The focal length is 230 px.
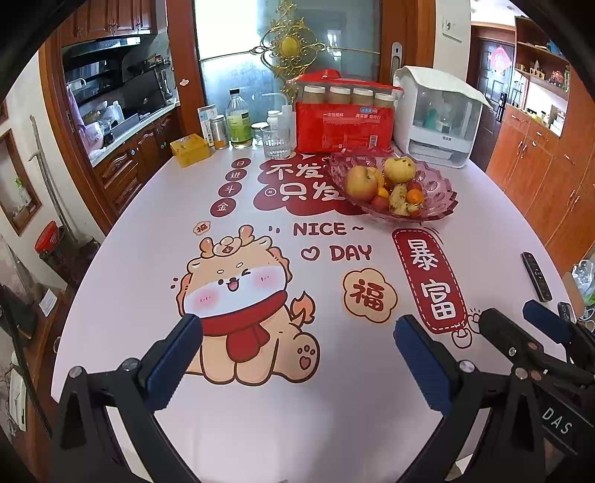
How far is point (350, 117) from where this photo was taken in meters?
0.519

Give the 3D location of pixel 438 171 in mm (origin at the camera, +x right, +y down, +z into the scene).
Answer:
(321, -182, 421)

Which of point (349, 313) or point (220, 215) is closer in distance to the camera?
point (349, 313)

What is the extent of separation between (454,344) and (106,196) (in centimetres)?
162.3

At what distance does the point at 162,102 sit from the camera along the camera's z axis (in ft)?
4.993

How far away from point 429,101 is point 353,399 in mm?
709

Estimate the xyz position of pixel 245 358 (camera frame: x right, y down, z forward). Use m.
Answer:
(-0.062, 0.131, 0.255)

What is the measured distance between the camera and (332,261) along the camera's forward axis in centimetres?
35.2

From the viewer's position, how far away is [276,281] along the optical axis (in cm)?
33.1

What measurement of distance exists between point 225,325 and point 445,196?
460 millimetres

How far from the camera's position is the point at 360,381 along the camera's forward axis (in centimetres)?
23.2

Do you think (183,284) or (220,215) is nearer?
(183,284)

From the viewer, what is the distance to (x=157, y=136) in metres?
1.463

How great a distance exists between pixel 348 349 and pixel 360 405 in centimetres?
7.3

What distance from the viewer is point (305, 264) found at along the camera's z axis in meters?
0.351

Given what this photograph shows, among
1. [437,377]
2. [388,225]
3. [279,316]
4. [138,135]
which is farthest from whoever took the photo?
[138,135]

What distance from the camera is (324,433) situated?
192 mm

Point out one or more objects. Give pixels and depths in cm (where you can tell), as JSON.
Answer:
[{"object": "yellow box", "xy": [189, 149], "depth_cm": 59.3}, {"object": "yellow pear", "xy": [400, 169], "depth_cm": 42.1}, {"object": "pink glass fruit bowl", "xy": [439, 185]}, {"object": "apple", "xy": [360, 182], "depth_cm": 38.2}, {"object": "white appliance", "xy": [439, 119], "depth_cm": 49.0}]
